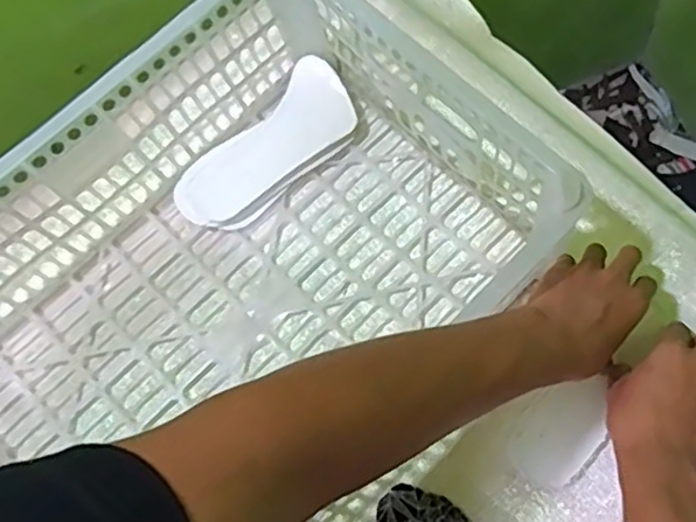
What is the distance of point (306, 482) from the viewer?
32.8 cm

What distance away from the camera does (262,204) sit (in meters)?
0.646

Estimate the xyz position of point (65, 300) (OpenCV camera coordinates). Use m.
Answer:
(-0.230, 0.033, 0.659)

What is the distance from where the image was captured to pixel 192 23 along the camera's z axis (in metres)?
0.558

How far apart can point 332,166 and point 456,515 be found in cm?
31.1

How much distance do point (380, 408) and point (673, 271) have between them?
34.6 cm

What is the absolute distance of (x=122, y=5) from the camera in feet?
3.023

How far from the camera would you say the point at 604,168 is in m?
0.617

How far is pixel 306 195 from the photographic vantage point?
65.2 cm

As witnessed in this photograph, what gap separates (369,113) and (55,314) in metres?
0.315

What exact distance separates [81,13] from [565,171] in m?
0.675

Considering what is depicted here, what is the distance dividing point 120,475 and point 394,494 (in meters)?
0.293

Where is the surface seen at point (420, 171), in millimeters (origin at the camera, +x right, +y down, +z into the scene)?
(66, -79, 637)

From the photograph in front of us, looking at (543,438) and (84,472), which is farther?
(543,438)

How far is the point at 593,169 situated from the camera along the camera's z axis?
24.14 inches

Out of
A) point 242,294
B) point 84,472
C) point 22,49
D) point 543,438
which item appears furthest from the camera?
point 22,49

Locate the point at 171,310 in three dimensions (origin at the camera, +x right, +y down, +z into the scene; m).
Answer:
(-0.143, 0.041, 0.640)

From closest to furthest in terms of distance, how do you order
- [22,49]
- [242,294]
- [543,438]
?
[543,438]
[242,294]
[22,49]

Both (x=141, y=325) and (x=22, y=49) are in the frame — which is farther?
(x=22, y=49)

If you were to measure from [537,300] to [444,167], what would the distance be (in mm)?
180

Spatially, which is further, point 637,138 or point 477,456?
point 637,138

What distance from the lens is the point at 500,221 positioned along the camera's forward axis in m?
0.609

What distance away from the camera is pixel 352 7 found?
55.6 cm
